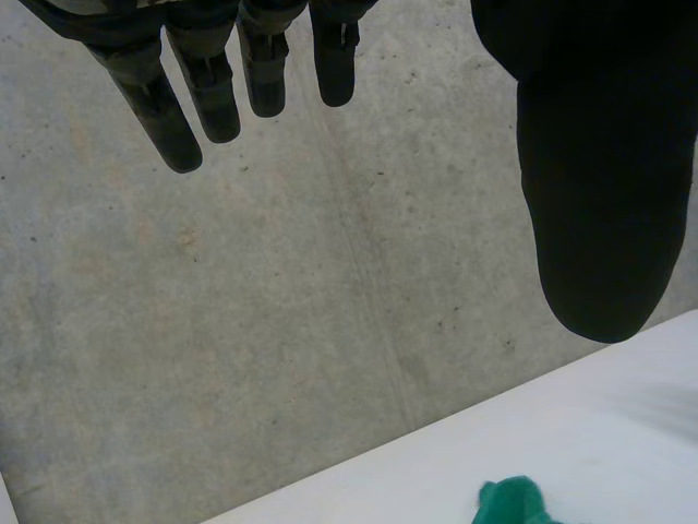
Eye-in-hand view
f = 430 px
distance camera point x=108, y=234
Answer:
62.1 centimeters
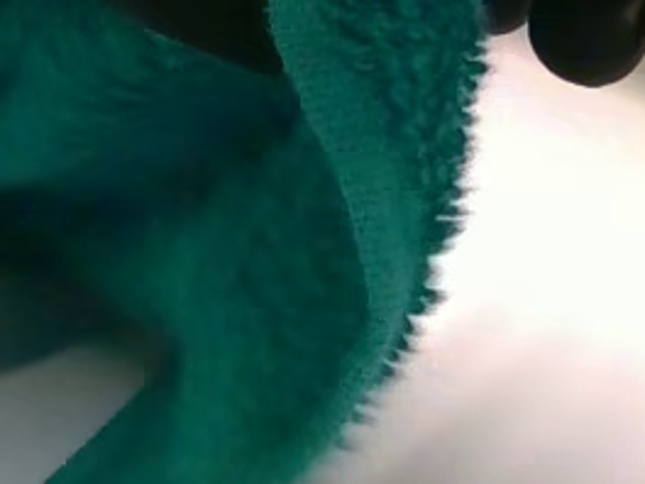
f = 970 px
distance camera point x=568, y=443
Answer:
27.8 centimeters
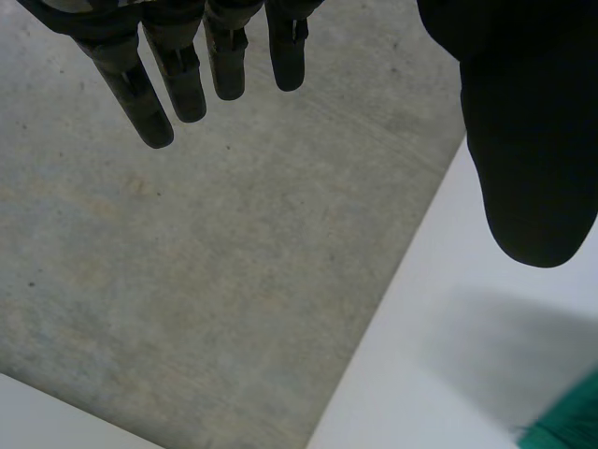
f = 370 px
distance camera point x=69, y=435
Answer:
49.2 centimeters
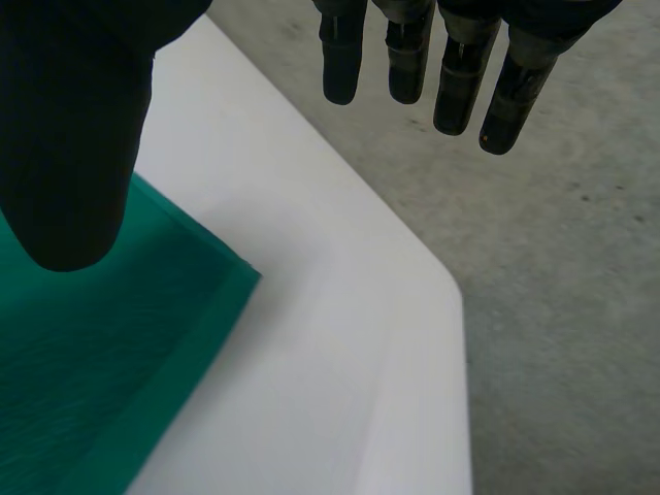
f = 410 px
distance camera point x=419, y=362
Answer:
43.5 centimeters
